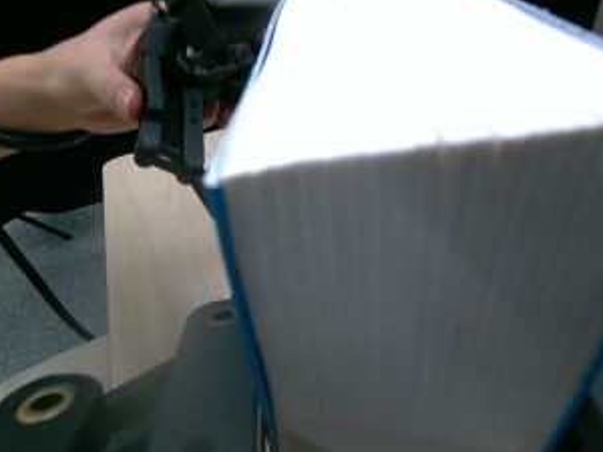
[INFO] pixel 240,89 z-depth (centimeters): 26.6
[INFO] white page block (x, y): 447,230
